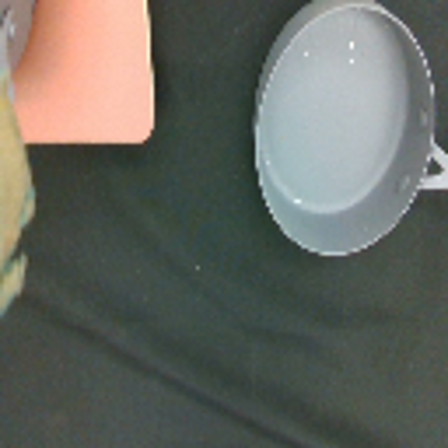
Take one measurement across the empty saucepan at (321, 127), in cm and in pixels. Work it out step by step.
Actual size ≈ 11.6 cm
Endpoints: (257, 127), (432, 127)
Size in the image = 432 - 257 = 175 px
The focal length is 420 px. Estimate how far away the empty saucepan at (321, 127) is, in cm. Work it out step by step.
Depth = focal length · actual size / size in the image = 420 · 11.6 / 175 = 27.8 cm
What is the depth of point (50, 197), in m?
0.318
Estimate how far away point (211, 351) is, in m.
0.364
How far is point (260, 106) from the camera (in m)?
0.265
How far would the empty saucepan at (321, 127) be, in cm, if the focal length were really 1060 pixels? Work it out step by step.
Depth = focal length · actual size / size in the image = 1060 · 11.6 / 175 = 70.3 cm
